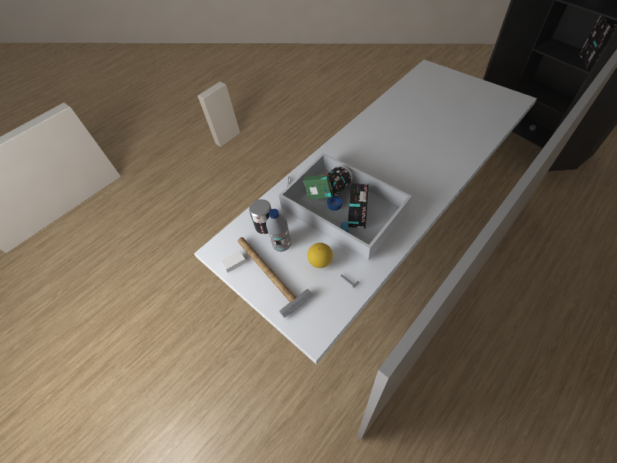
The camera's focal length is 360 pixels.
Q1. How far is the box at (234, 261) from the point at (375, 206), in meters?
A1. 0.54 m

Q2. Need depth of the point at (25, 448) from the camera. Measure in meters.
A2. 1.51 m

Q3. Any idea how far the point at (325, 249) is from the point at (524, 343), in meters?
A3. 1.12 m

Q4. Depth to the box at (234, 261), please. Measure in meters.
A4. 1.17 m

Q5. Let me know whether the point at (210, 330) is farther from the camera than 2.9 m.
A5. No

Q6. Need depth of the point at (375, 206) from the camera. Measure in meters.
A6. 1.29 m

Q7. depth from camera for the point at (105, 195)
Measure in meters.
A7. 2.33 m

